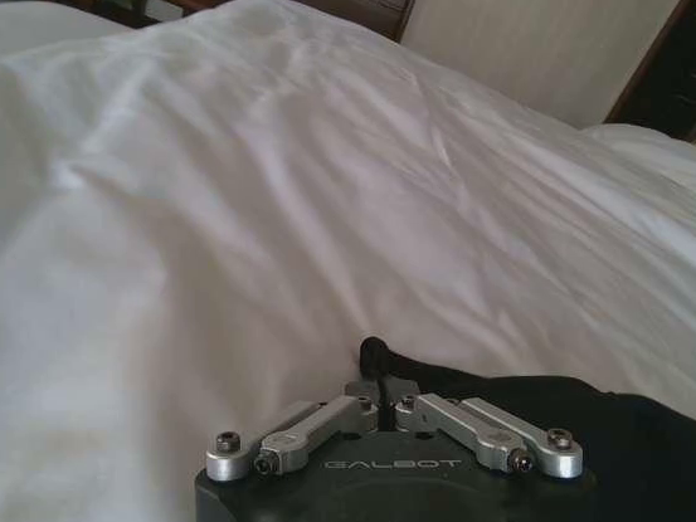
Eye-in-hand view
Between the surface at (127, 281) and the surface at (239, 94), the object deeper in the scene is the surface at (239, 94).
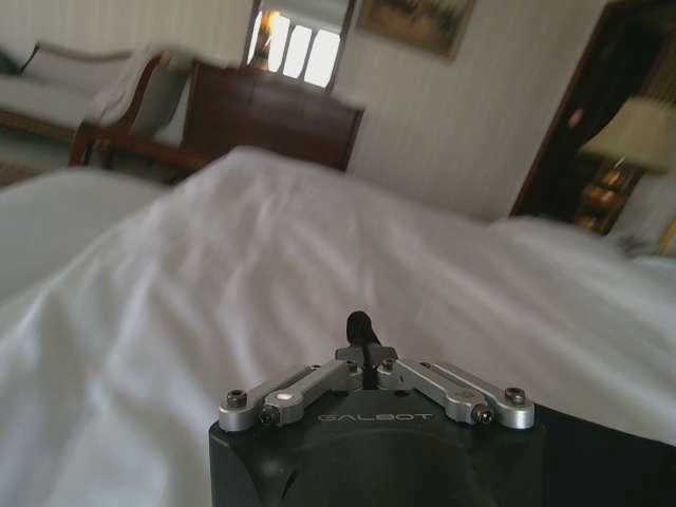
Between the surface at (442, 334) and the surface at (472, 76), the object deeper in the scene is the surface at (472, 76).
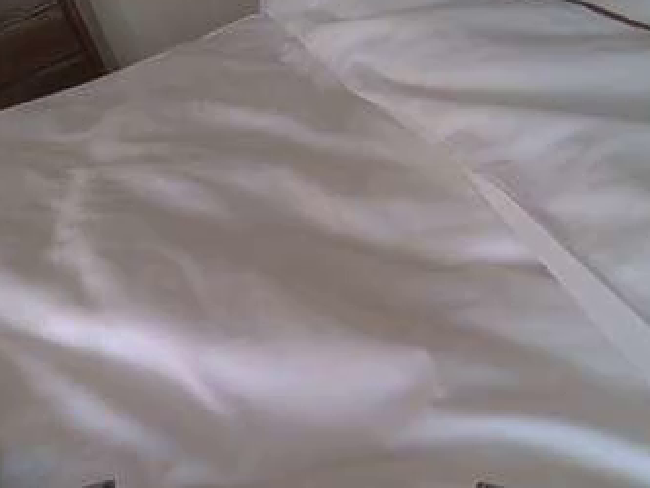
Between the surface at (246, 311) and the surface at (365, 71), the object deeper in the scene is the surface at (365, 71).
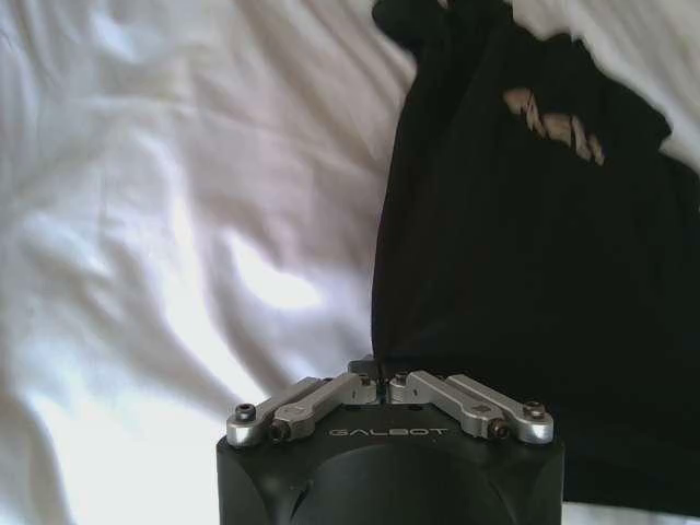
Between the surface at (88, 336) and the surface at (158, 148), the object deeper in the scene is the surface at (158, 148).
